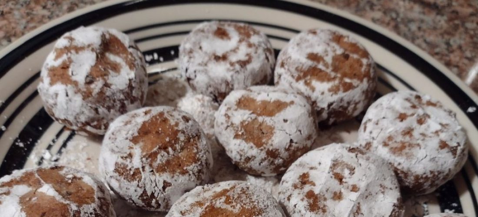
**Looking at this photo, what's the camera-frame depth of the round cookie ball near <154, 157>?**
8.7 inches

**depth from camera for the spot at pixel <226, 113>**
9.3 inches

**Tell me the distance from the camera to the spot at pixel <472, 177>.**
9.6 inches

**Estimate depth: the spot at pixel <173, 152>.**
8.8 inches

